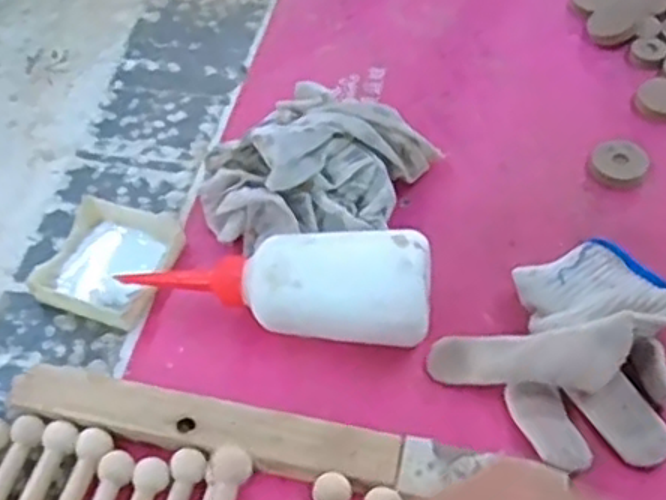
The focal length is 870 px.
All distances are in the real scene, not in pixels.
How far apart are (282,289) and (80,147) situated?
0.227 m

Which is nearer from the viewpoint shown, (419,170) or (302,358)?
(302,358)

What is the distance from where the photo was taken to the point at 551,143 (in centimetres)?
58.4

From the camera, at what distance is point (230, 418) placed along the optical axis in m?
0.454

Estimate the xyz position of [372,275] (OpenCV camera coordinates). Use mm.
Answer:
(21, 13, 460)

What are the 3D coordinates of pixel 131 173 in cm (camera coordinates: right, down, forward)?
(-13.8, -5.2, 59.2)

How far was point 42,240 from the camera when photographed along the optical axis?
560 millimetres

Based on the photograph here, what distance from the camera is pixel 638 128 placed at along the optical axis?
1.939 feet

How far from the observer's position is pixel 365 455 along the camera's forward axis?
0.440 meters

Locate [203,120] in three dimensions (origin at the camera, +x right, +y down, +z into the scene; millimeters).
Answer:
(-92, -92, 620)

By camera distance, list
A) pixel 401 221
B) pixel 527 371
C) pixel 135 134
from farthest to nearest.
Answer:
pixel 135 134 > pixel 401 221 > pixel 527 371

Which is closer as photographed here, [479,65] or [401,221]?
[401,221]

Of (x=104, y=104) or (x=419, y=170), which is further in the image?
(x=104, y=104)

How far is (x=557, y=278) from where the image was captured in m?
0.480

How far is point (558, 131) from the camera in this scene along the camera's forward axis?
1.943 feet

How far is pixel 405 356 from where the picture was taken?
48.5 centimetres

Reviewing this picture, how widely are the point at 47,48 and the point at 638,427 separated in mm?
504

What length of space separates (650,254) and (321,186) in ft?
0.663

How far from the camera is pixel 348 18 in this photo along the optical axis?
681 mm

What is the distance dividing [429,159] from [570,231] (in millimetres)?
99

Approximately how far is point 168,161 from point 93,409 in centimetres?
19.8

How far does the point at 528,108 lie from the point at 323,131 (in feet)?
0.528

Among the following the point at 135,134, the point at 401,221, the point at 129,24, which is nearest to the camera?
the point at 401,221
